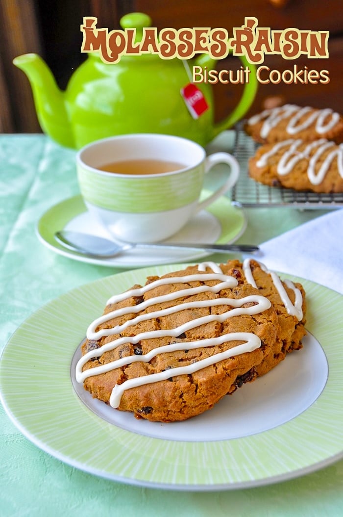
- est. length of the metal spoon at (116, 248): 15 centimeters
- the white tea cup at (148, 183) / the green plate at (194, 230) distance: 7 centimeters
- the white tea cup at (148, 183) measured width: 8 centimeters
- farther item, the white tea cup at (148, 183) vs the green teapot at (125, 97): the green teapot
